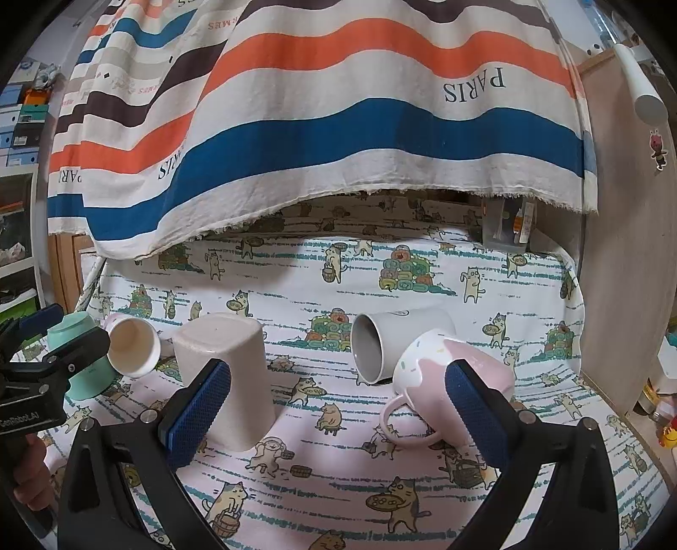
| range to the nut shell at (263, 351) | not visible |
| pixel of the grey mug | (389, 343) |
| lens-to-pixel (469, 354) distance | 8 in |
